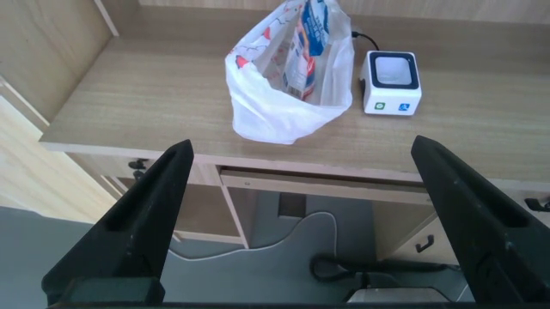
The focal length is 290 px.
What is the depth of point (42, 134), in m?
0.554
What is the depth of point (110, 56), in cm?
63.1
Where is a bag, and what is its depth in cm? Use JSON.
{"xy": [276, 118], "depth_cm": 44.4}
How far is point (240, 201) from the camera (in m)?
0.804
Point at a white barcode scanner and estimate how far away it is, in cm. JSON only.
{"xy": [388, 78], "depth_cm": 50.2}
